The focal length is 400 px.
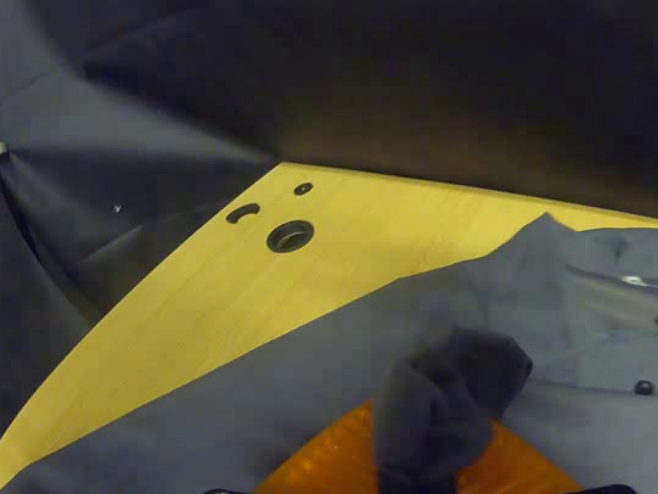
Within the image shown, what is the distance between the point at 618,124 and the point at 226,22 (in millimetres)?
337

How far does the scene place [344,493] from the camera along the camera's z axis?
0.08 m

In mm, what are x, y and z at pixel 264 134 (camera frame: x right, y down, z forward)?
(-82, -150, 446)

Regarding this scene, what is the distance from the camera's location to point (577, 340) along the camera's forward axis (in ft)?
0.73

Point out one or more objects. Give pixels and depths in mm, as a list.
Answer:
- wooden table (191,297): 391 mm
- grey garment (605,357): 205 mm

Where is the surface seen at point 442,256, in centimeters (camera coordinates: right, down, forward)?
(10.0, 1.0, 33.6)

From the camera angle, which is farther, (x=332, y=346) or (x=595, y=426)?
(x=332, y=346)

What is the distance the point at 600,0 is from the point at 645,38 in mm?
39

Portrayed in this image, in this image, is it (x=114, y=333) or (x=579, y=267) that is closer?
(x=579, y=267)

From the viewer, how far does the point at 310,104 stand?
35.8cm

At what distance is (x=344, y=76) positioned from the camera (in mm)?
302

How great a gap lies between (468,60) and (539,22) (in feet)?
0.21

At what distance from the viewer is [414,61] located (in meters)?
0.26

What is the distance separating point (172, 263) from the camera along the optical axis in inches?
17.38

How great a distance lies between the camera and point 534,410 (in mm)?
191

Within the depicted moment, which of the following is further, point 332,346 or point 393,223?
point 393,223

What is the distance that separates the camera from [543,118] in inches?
9.75

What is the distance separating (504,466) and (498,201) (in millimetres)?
328
